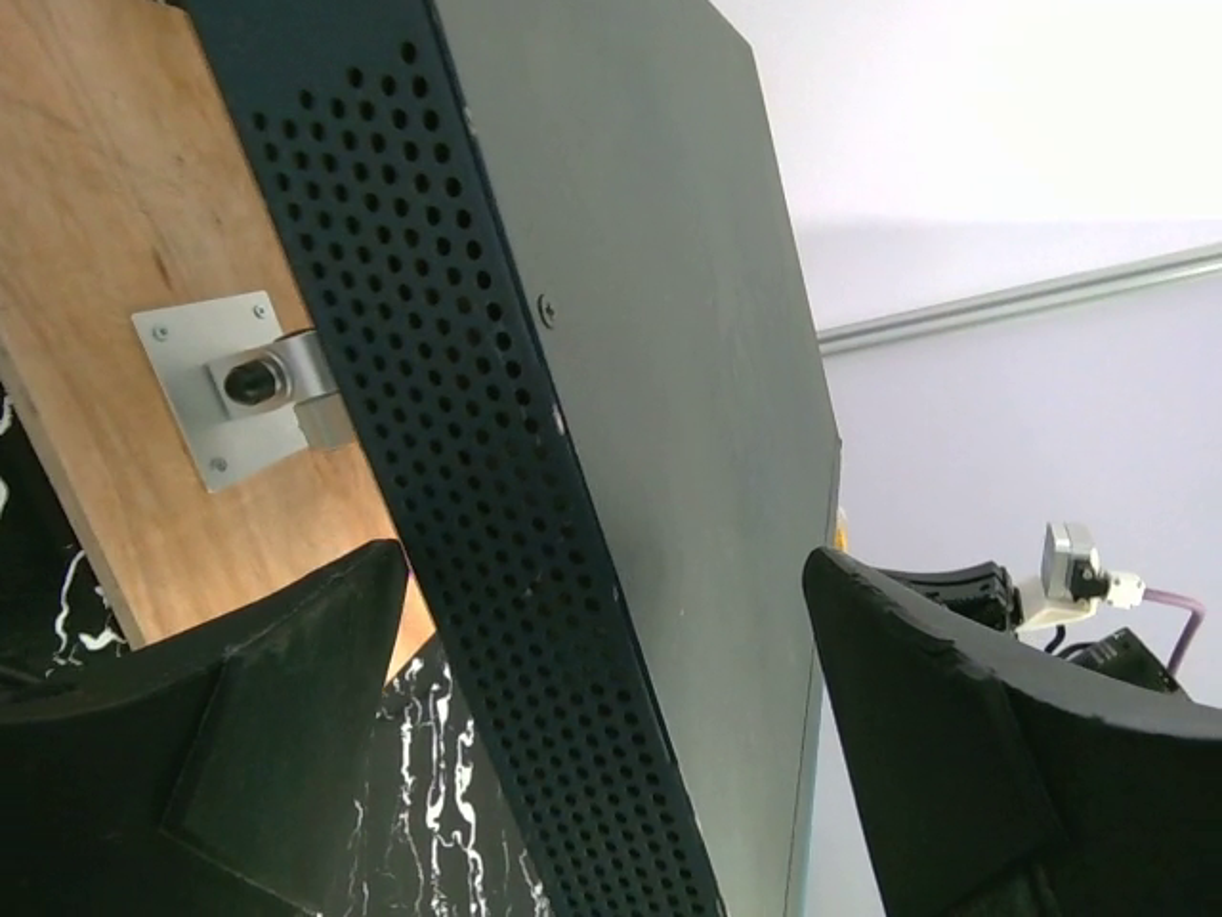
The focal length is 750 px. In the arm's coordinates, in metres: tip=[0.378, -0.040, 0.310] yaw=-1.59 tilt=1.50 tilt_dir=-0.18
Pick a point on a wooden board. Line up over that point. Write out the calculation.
Wooden board: at (134, 211)
Going straight down, the gripper lands at: (604, 561)
Error right in the image ≈ 0.019 m, ignoring height (the point only appears left of the landing spot because of the viewpoint)
Error up in the image ≈ 0.252 m
Image right, in the arm's axes = (cos(yaw), sin(yaw)) = (cos(-1.59), sin(-1.59)) = (-0.019, -1.000)
Image up, in the arm's axes = (-sin(yaw), cos(yaw)) = (1.000, -0.019)
Move = error right * image right + error up * image up = 0.019 * (-0.019, -1.000) + 0.252 * (1.000, -0.019) = (0.252, -0.024) m
New position = tip + move = (0.378, -0.040) + (0.252, -0.024) = (0.630, -0.064) m
Length of the move = sqrt(0.252^2 + (-0.024)^2) = 0.253 m
Lined up before the move (within 0.02 m)? 0.253 >= 0.02, so no
